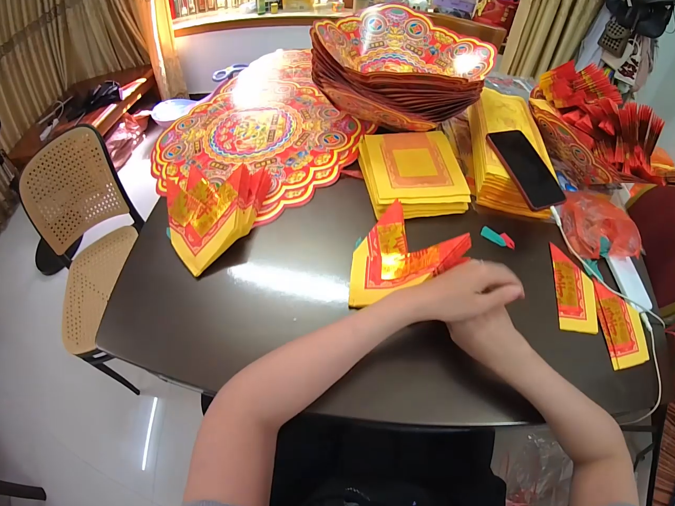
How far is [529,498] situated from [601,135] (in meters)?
1.149

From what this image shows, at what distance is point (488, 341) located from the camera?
12.82 inches

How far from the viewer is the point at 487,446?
53.9cm

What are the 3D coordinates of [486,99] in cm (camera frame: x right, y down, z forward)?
(32.1, -35.0, 61.5)

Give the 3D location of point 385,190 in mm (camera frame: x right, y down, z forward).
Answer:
(77, -102, 517)

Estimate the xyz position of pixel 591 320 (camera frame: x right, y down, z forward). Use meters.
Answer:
(0.401, 0.109, 0.396)

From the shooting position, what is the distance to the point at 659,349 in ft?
1.117

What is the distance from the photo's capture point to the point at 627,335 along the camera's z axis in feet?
1.187

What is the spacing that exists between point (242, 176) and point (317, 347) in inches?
11.80

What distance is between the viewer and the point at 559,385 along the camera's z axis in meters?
0.285

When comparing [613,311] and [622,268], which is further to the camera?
[622,268]

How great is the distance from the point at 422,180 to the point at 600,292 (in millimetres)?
376

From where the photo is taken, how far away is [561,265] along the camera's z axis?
46.2 centimetres

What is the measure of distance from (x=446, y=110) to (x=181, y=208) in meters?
0.494

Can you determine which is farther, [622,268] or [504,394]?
[622,268]

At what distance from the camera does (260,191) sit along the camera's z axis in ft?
1.707

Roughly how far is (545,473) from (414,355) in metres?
0.930

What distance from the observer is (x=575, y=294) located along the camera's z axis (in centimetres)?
42.6

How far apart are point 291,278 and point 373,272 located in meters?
2.070

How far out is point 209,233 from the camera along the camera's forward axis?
0.469 metres
